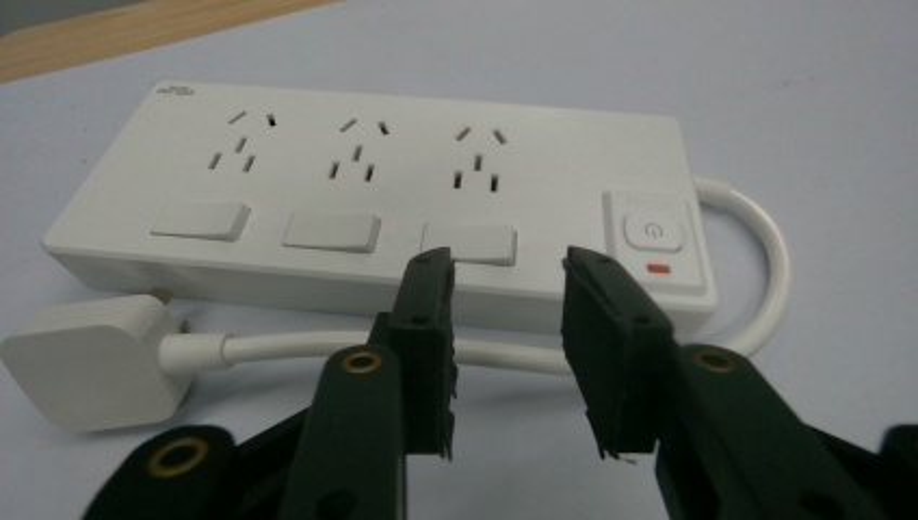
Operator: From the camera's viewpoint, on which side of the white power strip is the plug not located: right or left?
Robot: right
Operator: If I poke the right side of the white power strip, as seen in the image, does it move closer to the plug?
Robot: yes
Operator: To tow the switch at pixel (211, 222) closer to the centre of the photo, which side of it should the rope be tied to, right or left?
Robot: right
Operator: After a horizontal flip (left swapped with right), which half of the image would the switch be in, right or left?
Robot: right
